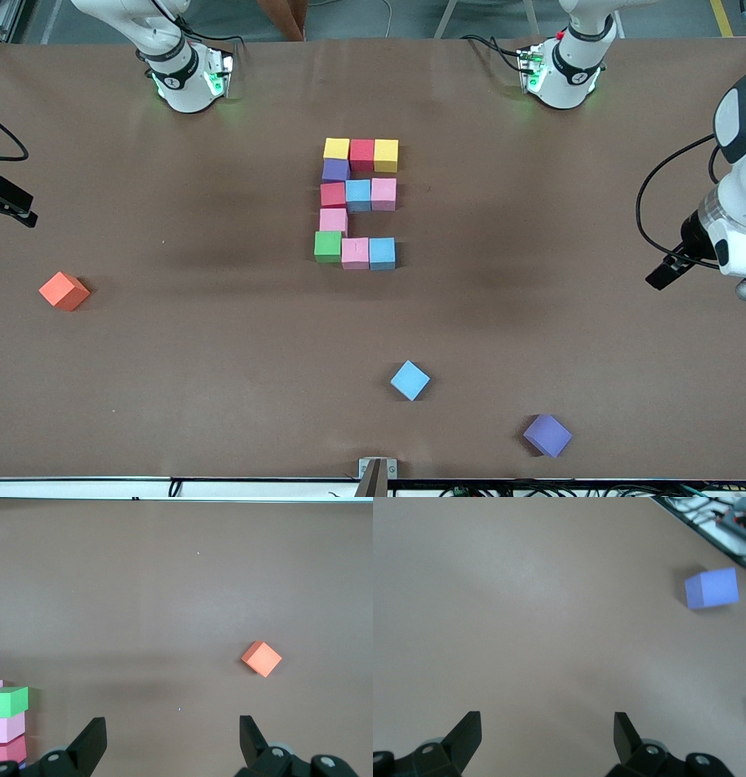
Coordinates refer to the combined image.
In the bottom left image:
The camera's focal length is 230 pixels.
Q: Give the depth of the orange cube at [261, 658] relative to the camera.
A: Estimated at 20.7 inches.
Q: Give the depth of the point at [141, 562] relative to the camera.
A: Estimated at 22.7 inches.
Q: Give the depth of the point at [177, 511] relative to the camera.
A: Estimated at 22.5 inches.
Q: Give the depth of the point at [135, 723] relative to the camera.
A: Estimated at 23.2 inches.
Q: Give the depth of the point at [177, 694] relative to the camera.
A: Estimated at 23.2 inches.
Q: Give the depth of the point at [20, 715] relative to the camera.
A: Estimated at 22.4 inches.
